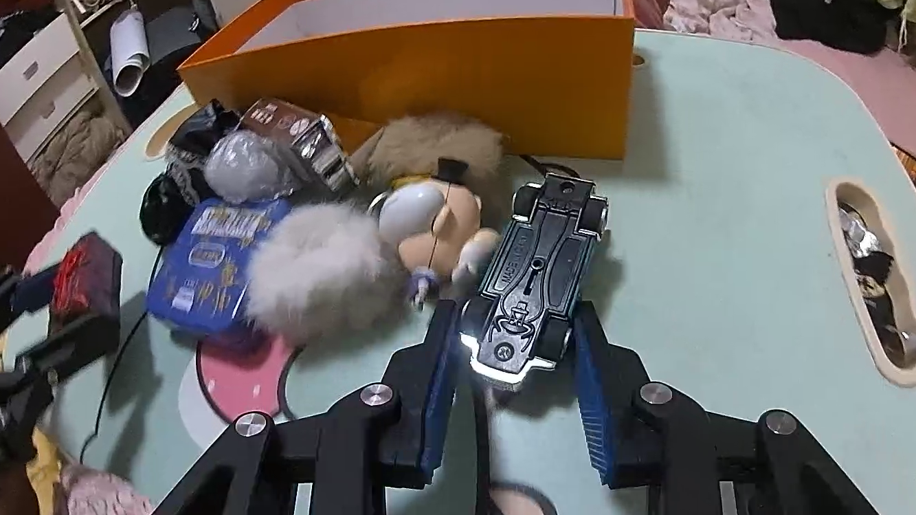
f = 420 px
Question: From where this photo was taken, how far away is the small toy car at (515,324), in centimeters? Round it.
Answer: I'd say 11 centimeters.

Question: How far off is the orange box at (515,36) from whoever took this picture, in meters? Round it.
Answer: I'd estimate 0.14 meters.

